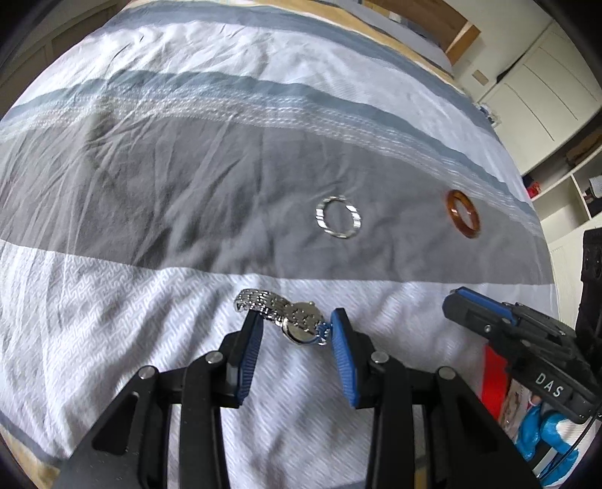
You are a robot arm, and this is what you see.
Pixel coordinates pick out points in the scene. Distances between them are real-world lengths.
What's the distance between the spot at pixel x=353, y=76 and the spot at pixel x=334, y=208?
roughly 31.7 cm
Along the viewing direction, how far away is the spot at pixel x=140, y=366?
Roughly 11.1 cm from the viewpoint.
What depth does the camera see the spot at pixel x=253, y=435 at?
11.5 cm from the camera.
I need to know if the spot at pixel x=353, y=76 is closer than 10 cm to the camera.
no
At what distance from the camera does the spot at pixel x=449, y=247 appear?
Approximately 23.5 cm.
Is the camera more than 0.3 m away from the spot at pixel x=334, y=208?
no
